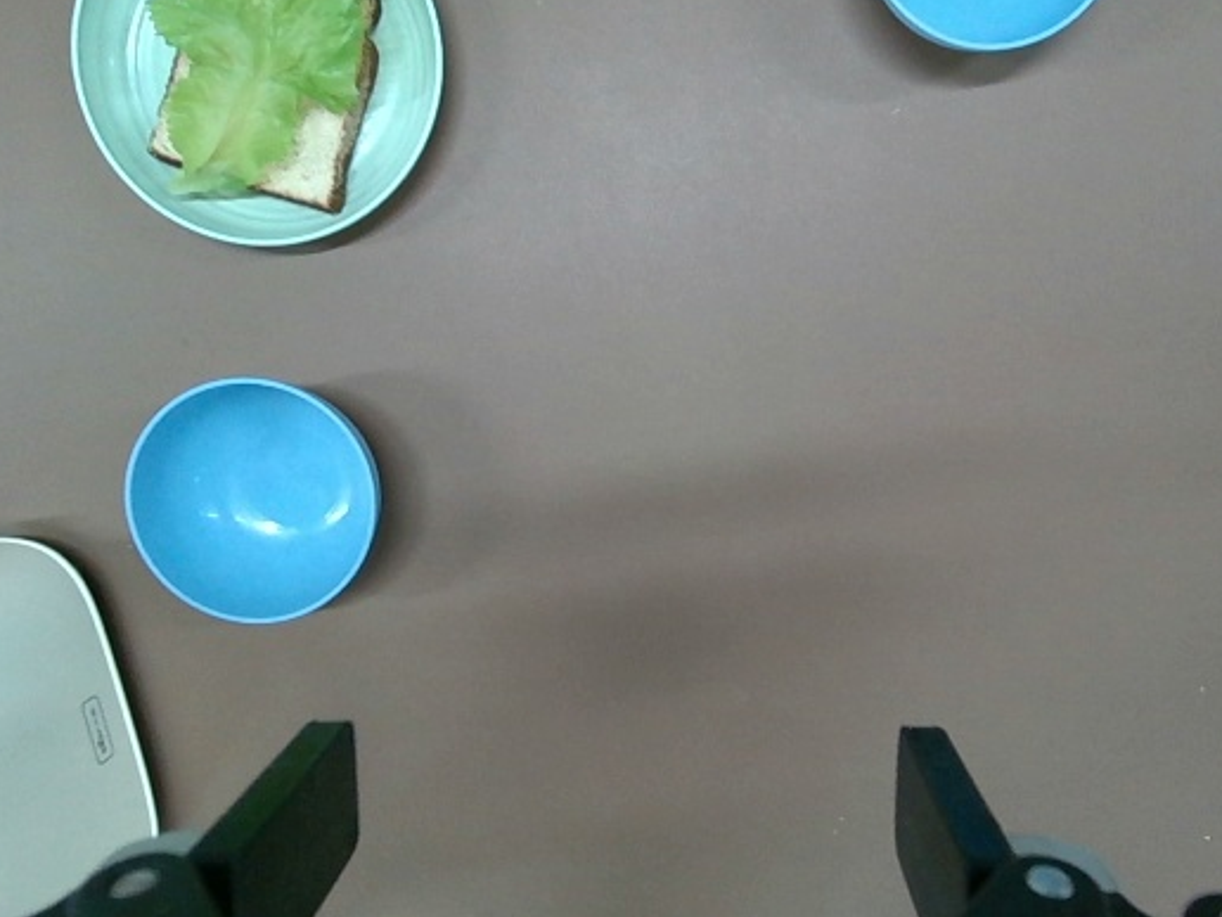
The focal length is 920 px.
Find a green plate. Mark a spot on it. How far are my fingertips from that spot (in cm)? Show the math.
Where the fingertips would meet: at (631, 746), depth ≈ 16.4 cm
Green plate: at (121, 58), depth ≈ 49.6 cm
Ahead = object depth - fingertip depth = 49.6 - 16.4 = 33.2 cm
Right of the fingertips ≈ -29.9 cm
Down from the fingertips ≈ -24.8 cm
Distance = √(ahead² + right² + down²) = √(33.2² + (-29.9)² + (-24.8)²) = 51.1 cm
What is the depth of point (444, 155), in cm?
51.6
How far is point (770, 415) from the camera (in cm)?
53.5
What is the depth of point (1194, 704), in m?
0.558
